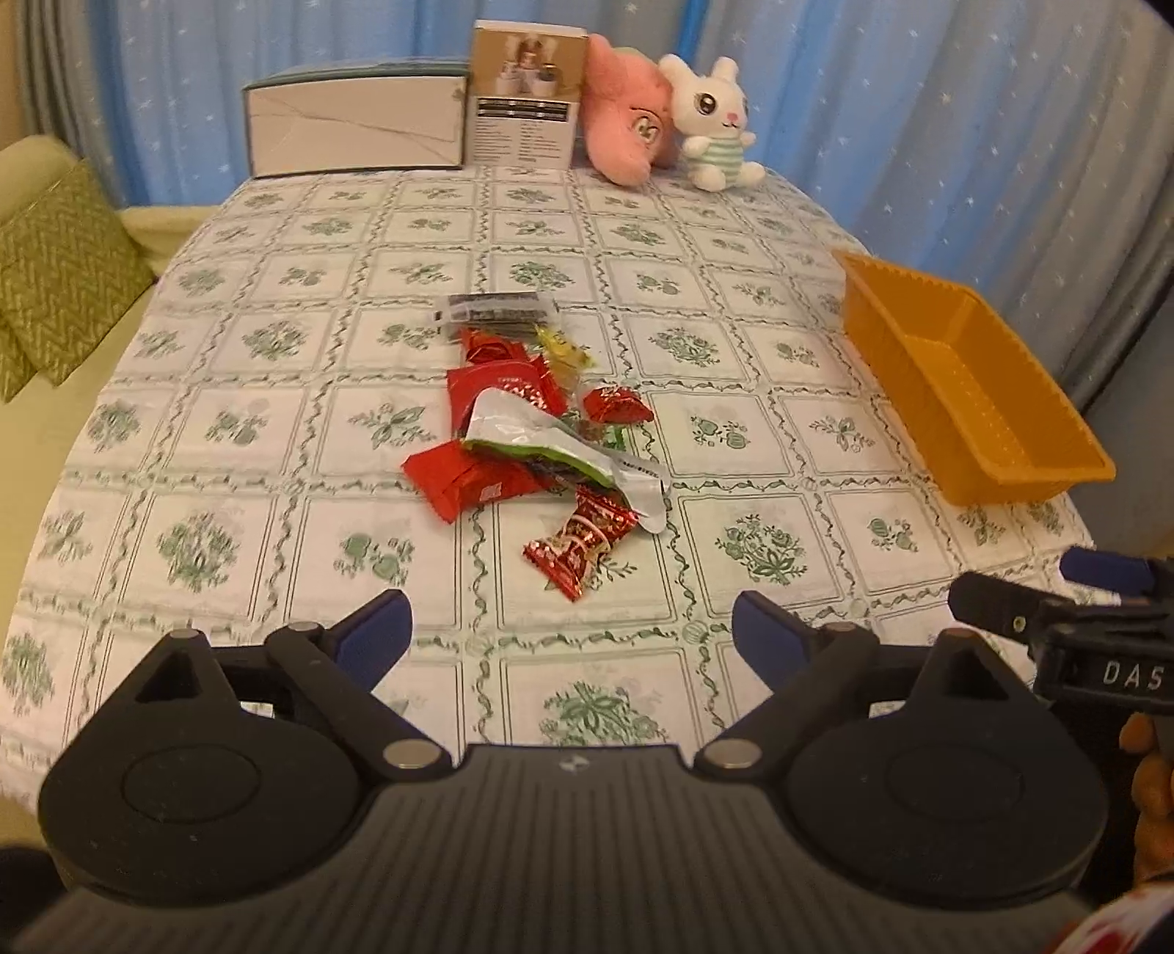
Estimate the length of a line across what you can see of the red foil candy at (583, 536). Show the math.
Actual span ~ 5.1 cm
Opposite edges: (547, 577), (615, 502)
Apparent span = sqrt((615 - 547)**2 + (577 - 502)**2) = 101 px
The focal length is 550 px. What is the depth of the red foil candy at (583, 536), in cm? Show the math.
Distance = focal length * actual span / apparent span = 550 * 5.1 / 101 = 27.8 cm
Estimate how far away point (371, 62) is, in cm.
55.5
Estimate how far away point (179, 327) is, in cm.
34.1
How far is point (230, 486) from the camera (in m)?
0.263
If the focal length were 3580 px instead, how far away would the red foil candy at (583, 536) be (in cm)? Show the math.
Distance = focal length * actual span / apparent span = 3580 * 5.1 / 101 = 180.8 cm
